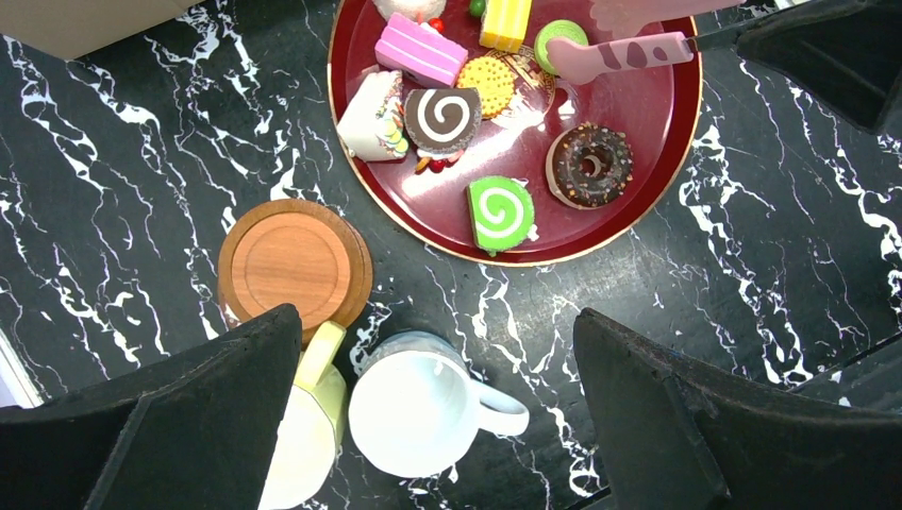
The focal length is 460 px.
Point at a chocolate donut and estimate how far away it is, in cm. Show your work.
Pixel: (590, 143)
Endpoints: (546, 166), (632, 166)
Apparent size = 632 - 546 = 86 px
Real size ≈ 6.7 cm
Depth = focal length × real size / apparent size = 460 × 6.7 / 86 = 35.8 cm
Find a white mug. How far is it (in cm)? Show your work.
Pixel: (421, 409)
Endpoints: (363, 366), (467, 450)
Apparent size = √((467 - 363)² + (450 - 366)²) = 134 px
Real size ≈ 9.1 cm
Depth = focal length × real size / apparent size = 460 × 9.1 / 134 = 31.2 cm
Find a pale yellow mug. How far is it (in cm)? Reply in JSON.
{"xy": [311, 427], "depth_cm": 27.8}
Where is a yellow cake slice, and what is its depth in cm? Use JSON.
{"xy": [499, 41], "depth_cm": 36.7}
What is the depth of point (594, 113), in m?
0.39
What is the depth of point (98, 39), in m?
0.34
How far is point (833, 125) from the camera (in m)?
0.41
